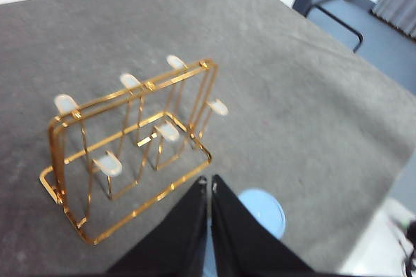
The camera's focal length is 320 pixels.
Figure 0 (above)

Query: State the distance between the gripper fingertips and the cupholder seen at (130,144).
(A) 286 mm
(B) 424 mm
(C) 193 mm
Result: B
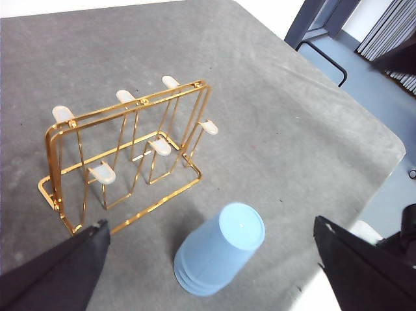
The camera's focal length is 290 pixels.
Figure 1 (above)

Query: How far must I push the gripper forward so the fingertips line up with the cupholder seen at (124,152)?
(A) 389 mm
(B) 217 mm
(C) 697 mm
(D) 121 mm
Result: A
